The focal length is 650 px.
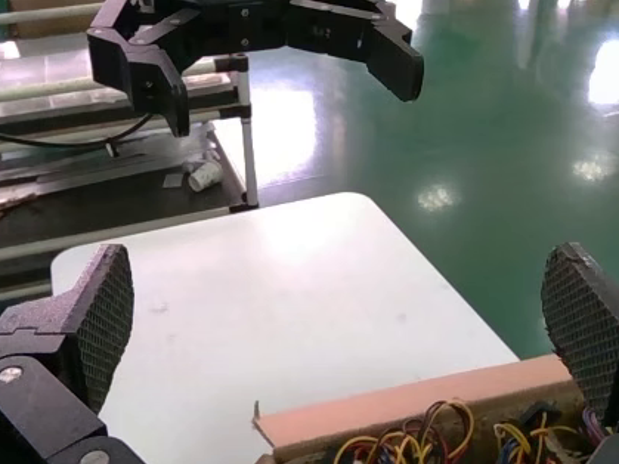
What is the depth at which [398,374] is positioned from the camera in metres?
0.68

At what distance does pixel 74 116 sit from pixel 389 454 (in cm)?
104.8

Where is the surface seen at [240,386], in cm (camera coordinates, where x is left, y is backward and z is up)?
(7.3, -67.5, -16.2)

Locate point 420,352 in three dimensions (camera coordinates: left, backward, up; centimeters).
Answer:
(-12.1, -71.0, -13.2)

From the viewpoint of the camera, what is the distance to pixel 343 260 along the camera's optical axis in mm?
853

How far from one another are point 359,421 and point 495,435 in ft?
0.27

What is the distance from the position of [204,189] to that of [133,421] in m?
0.92

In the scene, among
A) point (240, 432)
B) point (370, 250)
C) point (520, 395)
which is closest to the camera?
point (520, 395)

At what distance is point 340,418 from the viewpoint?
42.4 cm

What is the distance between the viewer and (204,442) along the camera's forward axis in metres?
0.62

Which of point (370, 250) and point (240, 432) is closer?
point (240, 432)

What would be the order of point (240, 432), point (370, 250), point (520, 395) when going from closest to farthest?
1. point (520, 395)
2. point (240, 432)
3. point (370, 250)

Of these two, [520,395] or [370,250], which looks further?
[370,250]

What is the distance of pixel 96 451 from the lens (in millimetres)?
82

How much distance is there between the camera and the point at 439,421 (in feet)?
1.30

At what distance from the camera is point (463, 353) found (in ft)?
2.31

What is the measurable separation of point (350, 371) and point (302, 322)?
9.4cm

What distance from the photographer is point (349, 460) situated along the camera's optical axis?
39.3 centimetres

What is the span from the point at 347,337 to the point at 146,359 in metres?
0.23

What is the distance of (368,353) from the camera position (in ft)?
2.33

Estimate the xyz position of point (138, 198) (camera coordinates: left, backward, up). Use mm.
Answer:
(398, -1483, 77)

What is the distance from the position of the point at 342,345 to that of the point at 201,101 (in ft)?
2.34
